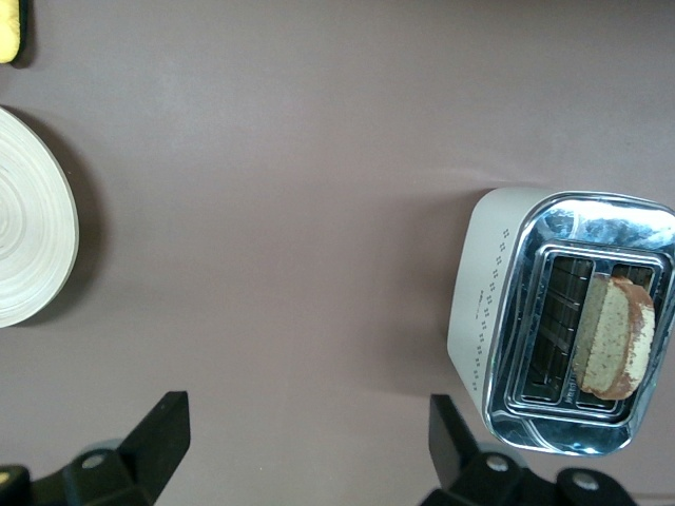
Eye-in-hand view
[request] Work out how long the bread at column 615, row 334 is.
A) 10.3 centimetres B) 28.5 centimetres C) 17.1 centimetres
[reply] A
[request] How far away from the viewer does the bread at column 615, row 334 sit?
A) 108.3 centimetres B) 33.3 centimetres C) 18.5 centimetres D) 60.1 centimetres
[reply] B
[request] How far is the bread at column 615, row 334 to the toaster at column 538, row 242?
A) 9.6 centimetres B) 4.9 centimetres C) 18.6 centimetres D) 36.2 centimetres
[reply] A
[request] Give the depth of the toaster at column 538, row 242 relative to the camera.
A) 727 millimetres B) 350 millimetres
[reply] B
